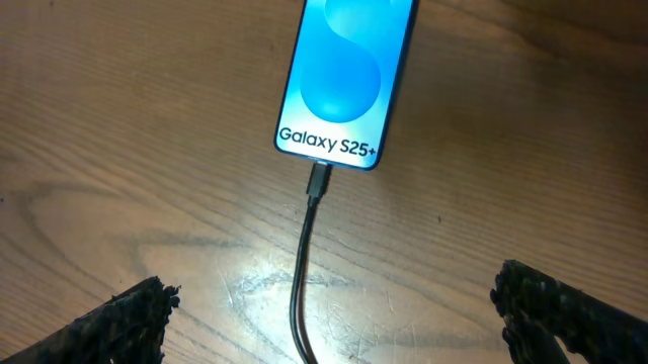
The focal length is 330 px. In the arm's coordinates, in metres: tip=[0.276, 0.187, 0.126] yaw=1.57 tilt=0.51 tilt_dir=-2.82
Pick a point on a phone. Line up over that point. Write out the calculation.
Phone: at (354, 33)
Spot straight below the gripper: (356, 241)
Error right in the picture ≈ 0.000 m
Error up in the picture ≈ 0.141 m
Picture right, in the arm's axes = (cos(yaw), sin(yaw)) = (cos(1.57), sin(1.57)) = (0.001, 1.000)
Picture up, in the arm's axes = (-sin(yaw), cos(yaw)) = (-1.000, 0.001)
Move = error right × picture right + error up × picture up = 0.000 × (0.001, 1.000) + 0.141 × (-1.000, 0.001) = (-0.141, 0.000) m
Goal = tip + move = (0.276, 0.187) + (-0.141, 0.000) = (0.135, 0.187) m
Length of the move = √((-0.141)² + 0.000²) = 0.141 m
Lined up before moving (within 0.02 m)? 0.141 ≥ 0.02, so no
